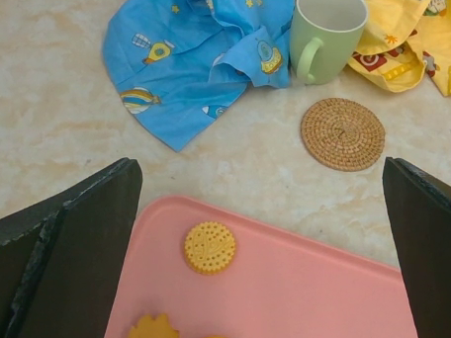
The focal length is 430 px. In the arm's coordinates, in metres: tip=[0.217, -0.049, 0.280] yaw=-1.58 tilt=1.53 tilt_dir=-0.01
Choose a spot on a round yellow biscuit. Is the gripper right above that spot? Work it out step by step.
Round yellow biscuit: at (211, 241)
Where the gripper would land: (228, 329)
Offset right in the image ≈ -0.020 m
Offset up in the image ≈ 0.072 m
Image right, in the arm's axes = (cos(yaw), sin(yaw)) = (cos(-1.58), sin(-1.58)) = (-0.009, -1.000)
Image up, in the arm's axes = (-sin(yaw), cos(yaw)) = (1.000, -0.009)
Move = offset right * image right + offset up * image up = -0.020 * (-0.009, -1.000) + 0.072 * (1.000, -0.009) = (0.072, 0.019) m
Target = tip + move = (0.217, -0.049) + (0.072, 0.019) = (0.289, -0.030) m
Distance to move = sqrt(0.072^2 + 0.019^2) = 0.074 m
Lined up (within 0.02 m)? 0.074 >= 0.02, so no
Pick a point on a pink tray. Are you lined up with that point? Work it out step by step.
Pink tray: at (301, 295)
Where the gripper would land: (228, 329)
Offset right in the image ≈ 0.064 m
Offset up in the image ≈ 0.030 m
Image right, in the arm's axes = (cos(yaw), sin(yaw)) = (cos(-1.58), sin(-1.58)) = (-0.009, -1.000)
Image up, in the arm's axes = (-sin(yaw), cos(yaw)) = (1.000, -0.009)
Move = offset right * image right + offset up * image up = 0.064 * (-0.009, -1.000) + 0.030 * (1.000, -0.009) = (0.029, -0.064) m
Target = tip + move = (0.217, -0.049) + (0.029, -0.064) = (0.246, -0.113) m
Distance to move = sqrt(0.029^2 + (-0.064)^2) = 0.070 m
Lined up (within 0.02 m)? 0.070 >= 0.02, so no
